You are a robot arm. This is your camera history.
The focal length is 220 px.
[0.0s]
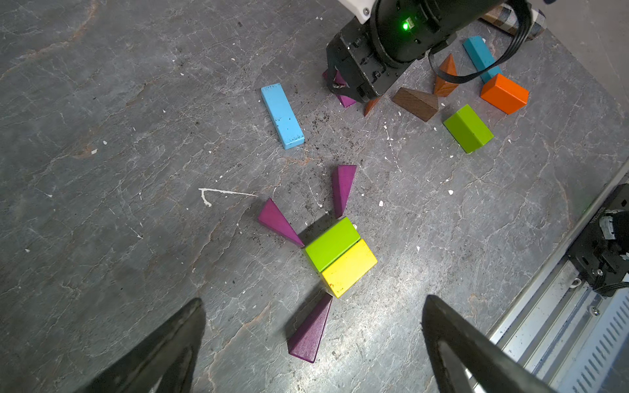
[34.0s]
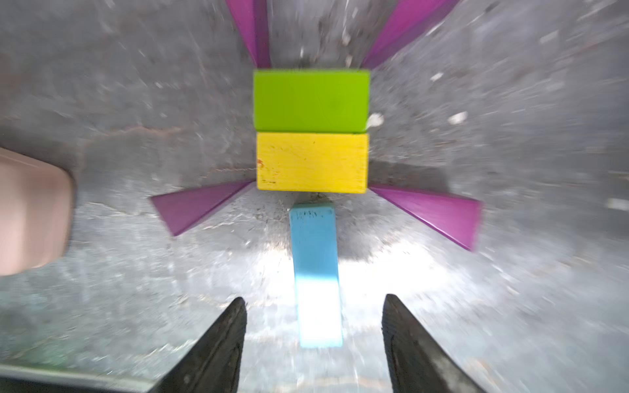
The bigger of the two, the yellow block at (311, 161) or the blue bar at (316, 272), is the blue bar.
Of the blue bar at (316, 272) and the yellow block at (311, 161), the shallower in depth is the yellow block.
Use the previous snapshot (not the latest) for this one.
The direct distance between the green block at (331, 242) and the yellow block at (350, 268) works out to 0.031 meters.
